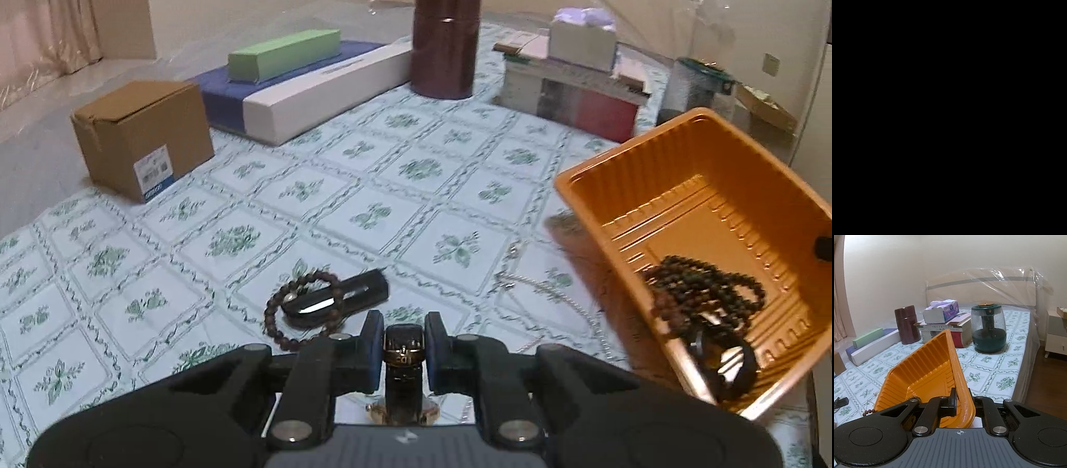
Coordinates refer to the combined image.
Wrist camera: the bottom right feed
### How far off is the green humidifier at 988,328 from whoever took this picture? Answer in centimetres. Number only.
41.9

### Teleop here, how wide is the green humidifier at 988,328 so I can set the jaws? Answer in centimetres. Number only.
12.0

